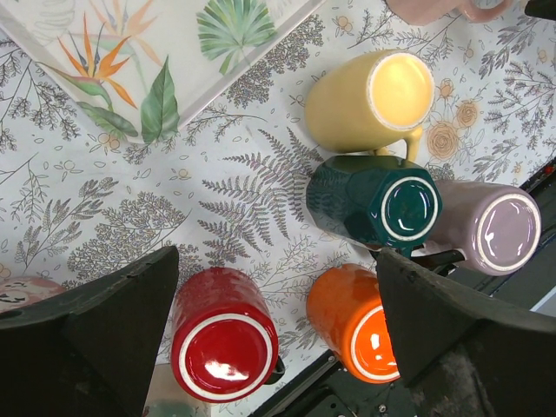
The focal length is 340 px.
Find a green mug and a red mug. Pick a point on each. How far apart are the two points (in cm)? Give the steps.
Green mug: at (379, 201), depth: about 23.6 cm
Red mug: at (224, 343), depth: about 25.0 cm
Difference across the image: about 15.2 cm
Depth difference = 25.0 - 23.6 = 1.4 cm
Total distance = sqrt(difference across the image^2 + depth difference^2) = sqrt(15.2^2 + 1.4^2) = 15.3 cm
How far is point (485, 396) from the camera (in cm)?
7.1
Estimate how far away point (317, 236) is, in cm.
35.0
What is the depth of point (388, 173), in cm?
24.0
